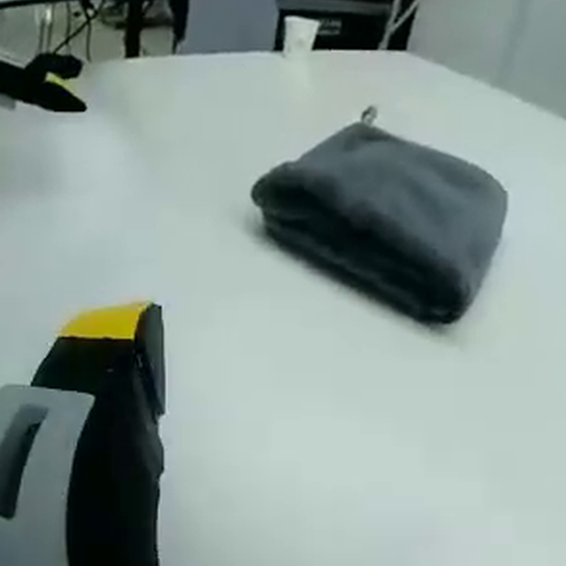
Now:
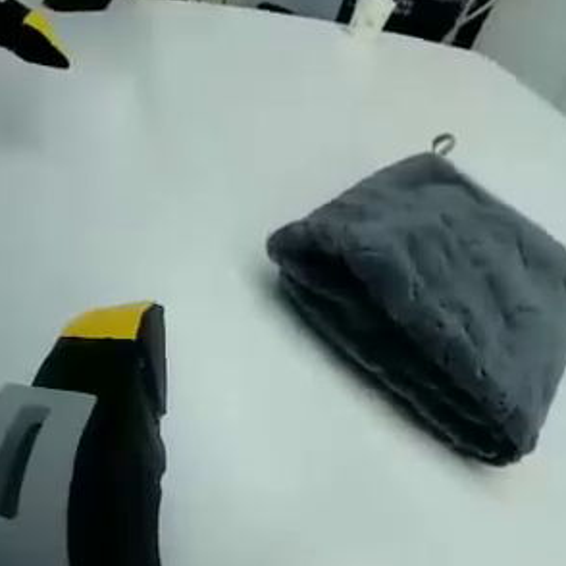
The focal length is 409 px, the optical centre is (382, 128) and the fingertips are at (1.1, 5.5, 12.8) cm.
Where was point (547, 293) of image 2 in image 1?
[467, 196]
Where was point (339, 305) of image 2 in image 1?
[308, 220]
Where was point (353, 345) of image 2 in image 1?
[324, 247]
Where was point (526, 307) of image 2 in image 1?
[449, 206]
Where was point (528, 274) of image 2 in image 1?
[449, 186]
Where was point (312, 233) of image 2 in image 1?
[278, 176]
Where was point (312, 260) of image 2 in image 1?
[283, 193]
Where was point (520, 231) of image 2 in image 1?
[436, 161]
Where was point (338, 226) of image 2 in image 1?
[298, 167]
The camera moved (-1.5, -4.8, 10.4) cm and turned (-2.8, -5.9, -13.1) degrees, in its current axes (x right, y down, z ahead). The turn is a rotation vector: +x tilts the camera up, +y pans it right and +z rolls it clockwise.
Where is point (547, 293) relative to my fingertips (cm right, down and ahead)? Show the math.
Match in image 1: (467, 196)
Lens distortion: too large to triangulate
Depth by eye: about 24.0 cm
Right of the camera: about 11.0 cm
Down from the camera: about 11.0 cm
Offset = (right, down, depth) - fingertips = (11.0, 11.0, 24.0) - (1.1, 5.5, 12.8) = (9.9, 5.5, 11.2) cm
Is that point where the fingertips would close? no
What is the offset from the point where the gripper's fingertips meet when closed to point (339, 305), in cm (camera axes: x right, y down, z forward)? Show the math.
Match in image 1: (308, 220)
Lens distortion: too large to triangulate
Depth by eye: about 20.0 cm
Right of the camera: about -2.2 cm
Down from the camera: about 9.3 cm
Offset = (right, down, depth) - fingertips = (-2.2, 9.3, 20.0) - (1.1, 5.5, 12.8) = (-3.3, 3.8, 7.2) cm
Is that point where the fingertips would close? no
